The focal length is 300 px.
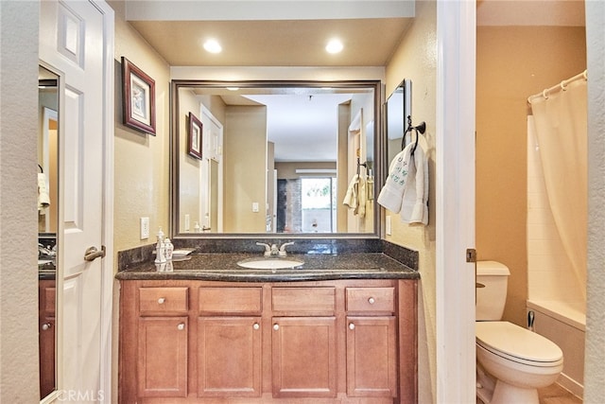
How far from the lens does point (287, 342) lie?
155 centimetres

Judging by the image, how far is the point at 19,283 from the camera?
578 millimetres

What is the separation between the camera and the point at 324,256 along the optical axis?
203 cm

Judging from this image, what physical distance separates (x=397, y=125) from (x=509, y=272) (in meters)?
1.42

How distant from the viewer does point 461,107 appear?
128 centimetres

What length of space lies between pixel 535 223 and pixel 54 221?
2.96 meters

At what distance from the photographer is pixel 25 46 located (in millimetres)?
593

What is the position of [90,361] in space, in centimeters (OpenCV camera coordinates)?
(-103, 77, 144)

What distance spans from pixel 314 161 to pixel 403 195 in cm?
87

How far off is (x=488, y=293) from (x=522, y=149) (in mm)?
1095

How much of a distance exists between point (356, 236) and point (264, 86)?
128 centimetres

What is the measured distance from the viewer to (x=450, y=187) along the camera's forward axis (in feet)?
4.25

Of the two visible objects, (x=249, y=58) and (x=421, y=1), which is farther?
(x=249, y=58)

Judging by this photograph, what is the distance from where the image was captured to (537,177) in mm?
2221

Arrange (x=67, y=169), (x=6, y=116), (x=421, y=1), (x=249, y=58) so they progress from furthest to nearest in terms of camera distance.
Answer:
(x=249, y=58) > (x=421, y=1) > (x=67, y=169) > (x=6, y=116)

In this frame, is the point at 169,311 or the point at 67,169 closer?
the point at 67,169

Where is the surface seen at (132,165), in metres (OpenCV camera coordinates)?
(-0.98, -0.21, 1.71)

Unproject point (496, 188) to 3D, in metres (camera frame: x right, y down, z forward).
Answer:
(1.44, -0.10, 2.20)

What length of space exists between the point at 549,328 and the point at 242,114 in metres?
2.66

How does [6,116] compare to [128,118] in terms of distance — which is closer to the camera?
[6,116]

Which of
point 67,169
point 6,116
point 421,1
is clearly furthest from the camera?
point 421,1

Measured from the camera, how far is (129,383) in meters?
1.54

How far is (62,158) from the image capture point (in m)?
1.28
